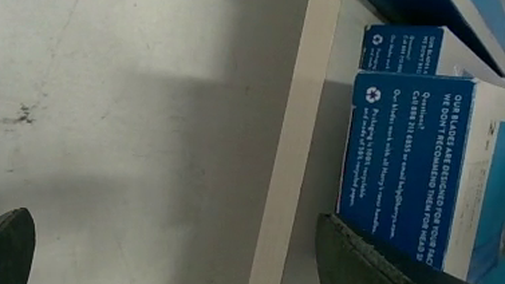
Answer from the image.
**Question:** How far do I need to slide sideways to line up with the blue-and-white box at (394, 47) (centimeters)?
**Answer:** right by 9.2 centimeters

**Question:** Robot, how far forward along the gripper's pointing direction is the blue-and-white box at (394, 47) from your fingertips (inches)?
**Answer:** 4.1 inches

